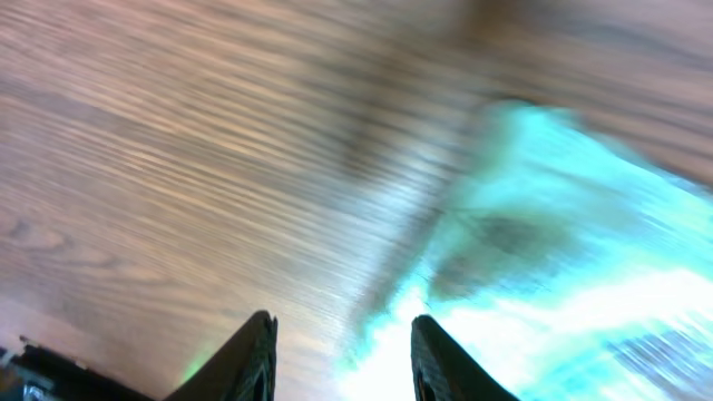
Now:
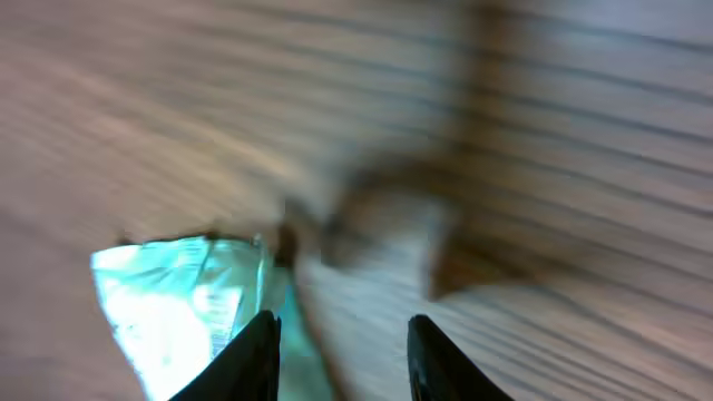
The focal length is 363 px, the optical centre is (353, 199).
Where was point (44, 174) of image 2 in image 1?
[159, 30]
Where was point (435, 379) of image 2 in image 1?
on the gripper
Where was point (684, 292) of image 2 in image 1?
out of view
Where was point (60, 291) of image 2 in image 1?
[181, 190]
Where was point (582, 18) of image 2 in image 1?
out of view
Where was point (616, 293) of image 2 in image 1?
out of view
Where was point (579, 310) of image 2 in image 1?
out of view
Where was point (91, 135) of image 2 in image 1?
out of view
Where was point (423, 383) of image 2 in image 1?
on the gripper
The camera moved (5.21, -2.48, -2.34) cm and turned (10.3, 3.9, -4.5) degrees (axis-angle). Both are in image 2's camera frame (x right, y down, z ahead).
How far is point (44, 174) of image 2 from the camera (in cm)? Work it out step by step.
Match in image 1: (159, 30)
Lens distortion: small
Without the rotation = (159, 30) rotated by (-10.3, -3.9, 4.5) degrees = (152, 85)
Disparity in x = 152 − 44 = 108 px
Pixels from centre = 152 − 353 = -201 px
Depth = (focal length × move right − pixels from centre × move ahead) ÷ disparity = (363 × 5.21 − (-201) × (-2.34)) ÷ 108 = (1891.23 − 470.34) ÷ 108 = 1420.89 ÷ 108 = 13.2 cm
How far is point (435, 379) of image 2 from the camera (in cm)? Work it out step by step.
Match in image 1: it moves with the camera, so can't triangulate
Depth ≈ 6.5 cm
